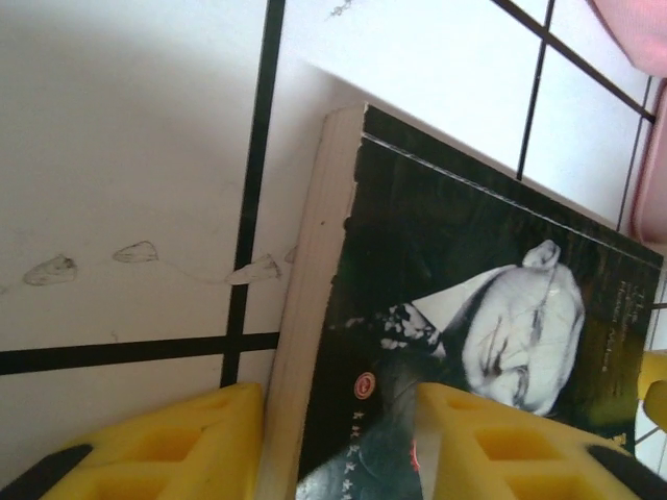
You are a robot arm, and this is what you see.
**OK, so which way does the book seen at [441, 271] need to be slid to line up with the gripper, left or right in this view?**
left

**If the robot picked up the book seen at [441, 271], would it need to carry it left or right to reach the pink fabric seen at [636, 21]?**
right

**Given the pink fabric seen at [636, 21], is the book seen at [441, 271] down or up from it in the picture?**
down

